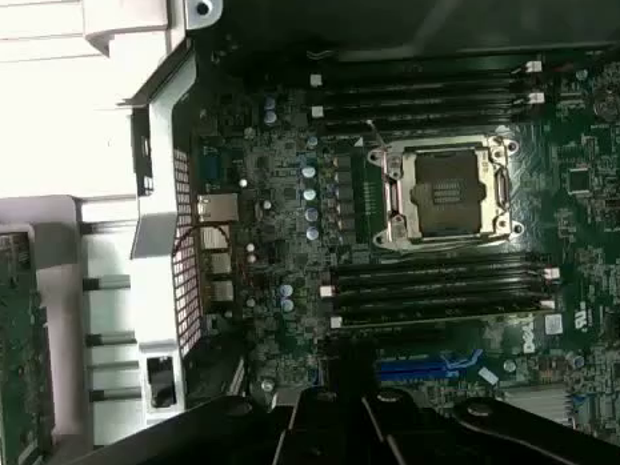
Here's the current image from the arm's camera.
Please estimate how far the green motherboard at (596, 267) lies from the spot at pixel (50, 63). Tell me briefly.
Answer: Approximately 407mm.
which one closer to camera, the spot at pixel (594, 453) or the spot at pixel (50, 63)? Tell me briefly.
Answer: That's the spot at pixel (594, 453).
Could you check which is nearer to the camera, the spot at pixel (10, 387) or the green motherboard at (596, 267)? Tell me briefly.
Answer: The spot at pixel (10, 387) is closer.
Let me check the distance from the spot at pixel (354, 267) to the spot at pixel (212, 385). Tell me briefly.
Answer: Around 127mm.
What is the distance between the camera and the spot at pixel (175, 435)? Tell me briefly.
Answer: About 94mm.
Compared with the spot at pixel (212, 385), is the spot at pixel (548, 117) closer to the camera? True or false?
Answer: False
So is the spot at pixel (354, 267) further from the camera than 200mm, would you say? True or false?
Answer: True
